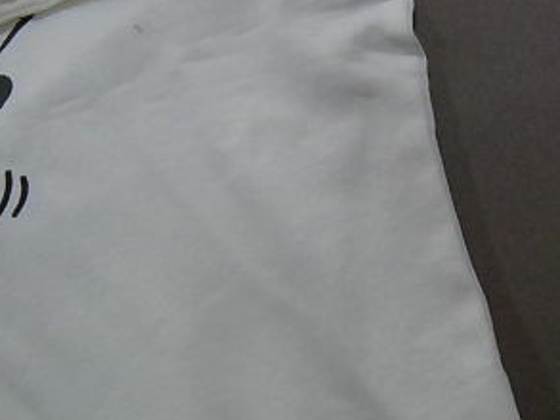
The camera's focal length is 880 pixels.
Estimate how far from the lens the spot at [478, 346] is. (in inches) Roughly 9.9 inches from the viewpoint.
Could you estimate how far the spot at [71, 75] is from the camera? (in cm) It's 34.3 centimetres away.
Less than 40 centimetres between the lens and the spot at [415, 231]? yes
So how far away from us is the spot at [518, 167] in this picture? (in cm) 26.9 centimetres, roughly.
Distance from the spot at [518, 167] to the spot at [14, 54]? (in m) That's roughly 0.202 metres.
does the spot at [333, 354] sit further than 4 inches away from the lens yes
